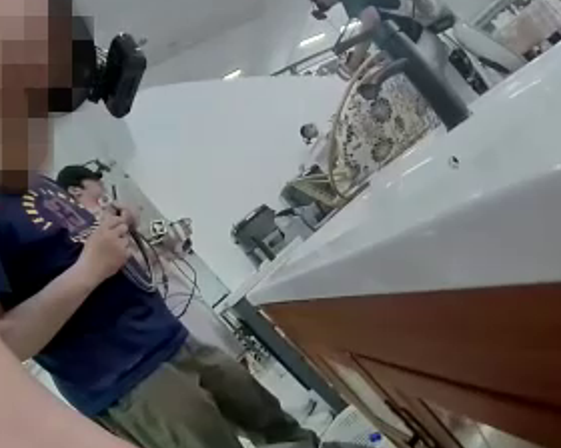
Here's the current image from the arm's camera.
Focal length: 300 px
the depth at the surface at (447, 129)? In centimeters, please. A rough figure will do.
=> The camera is 39 centimeters from the surface at (447, 129).
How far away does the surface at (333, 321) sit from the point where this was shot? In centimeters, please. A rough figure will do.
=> Its depth is about 23 centimeters.
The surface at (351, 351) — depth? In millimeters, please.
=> It's roughly 252 millimeters from the lens.
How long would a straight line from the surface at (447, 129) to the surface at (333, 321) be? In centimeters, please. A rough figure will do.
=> Roughly 33 centimeters.
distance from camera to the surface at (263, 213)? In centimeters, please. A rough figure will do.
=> I'd say 347 centimeters.
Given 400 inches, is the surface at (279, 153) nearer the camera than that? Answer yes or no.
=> Yes
